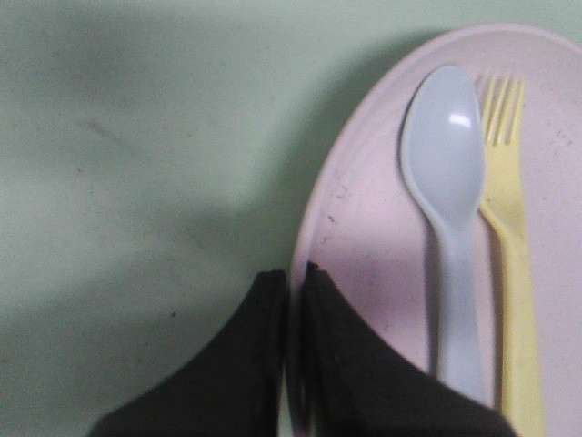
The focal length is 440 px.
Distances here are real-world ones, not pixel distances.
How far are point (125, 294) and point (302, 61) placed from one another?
0.09 metres

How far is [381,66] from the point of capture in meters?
0.16

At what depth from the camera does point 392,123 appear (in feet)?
0.51

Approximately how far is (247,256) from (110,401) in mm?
53

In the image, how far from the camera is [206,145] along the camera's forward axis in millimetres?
135

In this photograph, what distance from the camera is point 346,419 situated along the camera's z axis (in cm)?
6.1

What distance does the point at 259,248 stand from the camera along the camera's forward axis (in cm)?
13.9

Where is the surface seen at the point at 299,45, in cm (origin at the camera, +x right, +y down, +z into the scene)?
(0.3, -5.1, 15.1)

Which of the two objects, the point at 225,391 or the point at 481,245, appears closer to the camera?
the point at 225,391

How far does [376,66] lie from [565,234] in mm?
109

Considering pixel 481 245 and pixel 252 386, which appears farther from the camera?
pixel 481 245

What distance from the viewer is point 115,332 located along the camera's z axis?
12.0 centimetres

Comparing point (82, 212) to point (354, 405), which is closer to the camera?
point (354, 405)

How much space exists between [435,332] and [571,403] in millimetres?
84

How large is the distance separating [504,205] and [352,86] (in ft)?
0.24

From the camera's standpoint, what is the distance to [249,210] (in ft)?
0.46

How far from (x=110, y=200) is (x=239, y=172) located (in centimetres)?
3.8

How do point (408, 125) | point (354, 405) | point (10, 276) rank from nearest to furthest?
1. point (354, 405)
2. point (10, 276)
3. point (408, 125)

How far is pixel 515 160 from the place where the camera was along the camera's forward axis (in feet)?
0.57

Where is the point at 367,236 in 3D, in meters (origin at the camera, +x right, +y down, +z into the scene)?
(0.025, 0.013, 0.148)

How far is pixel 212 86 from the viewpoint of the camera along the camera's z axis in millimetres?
137

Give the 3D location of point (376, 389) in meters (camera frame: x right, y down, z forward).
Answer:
(0.012, 0.028, 0.066)

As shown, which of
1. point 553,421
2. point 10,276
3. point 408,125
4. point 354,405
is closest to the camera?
point 354,405
